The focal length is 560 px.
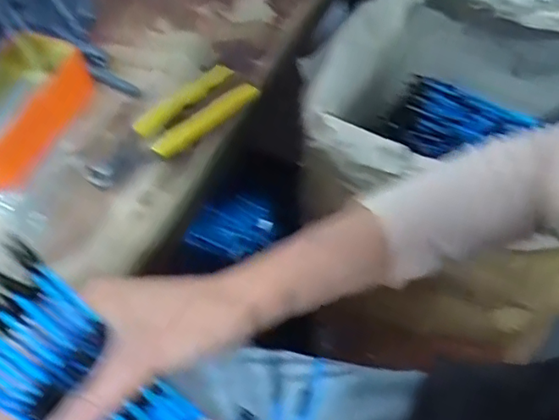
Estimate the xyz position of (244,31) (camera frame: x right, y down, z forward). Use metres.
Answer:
(-0.036, -0.181, 0.566)

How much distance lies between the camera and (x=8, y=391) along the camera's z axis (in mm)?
266

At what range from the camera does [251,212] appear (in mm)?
1126

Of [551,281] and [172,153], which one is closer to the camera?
[172,153]

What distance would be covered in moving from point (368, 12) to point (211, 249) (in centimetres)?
69.1

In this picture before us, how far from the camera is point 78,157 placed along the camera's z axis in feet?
1.61

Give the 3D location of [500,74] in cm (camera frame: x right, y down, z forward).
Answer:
(31.1, -19.1, 78.3)

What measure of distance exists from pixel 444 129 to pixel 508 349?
0.29 metres

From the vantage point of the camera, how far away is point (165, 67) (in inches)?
21.15

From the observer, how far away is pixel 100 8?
0.59m

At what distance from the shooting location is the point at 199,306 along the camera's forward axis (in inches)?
12.24

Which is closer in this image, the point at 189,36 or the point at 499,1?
the point at 189,36

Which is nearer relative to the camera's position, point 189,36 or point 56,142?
point 56,142

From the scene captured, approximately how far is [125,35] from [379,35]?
10.72 inches

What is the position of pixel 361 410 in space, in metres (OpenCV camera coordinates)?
(0.064, 0.156, 0.433)

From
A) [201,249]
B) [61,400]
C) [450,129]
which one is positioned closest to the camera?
[61,400]

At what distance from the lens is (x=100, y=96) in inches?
20.73

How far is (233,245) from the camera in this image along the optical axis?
1161 millimetres

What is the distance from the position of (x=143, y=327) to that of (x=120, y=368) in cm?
2.4

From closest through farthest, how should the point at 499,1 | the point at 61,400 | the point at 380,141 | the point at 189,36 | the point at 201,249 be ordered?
the point at 61,400 → the point at 380,141 → the point at 189,36 → the point at 499,1 → the point at 201,249

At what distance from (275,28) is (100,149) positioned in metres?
0.22

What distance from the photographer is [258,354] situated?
461 mm

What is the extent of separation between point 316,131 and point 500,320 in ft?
0.98
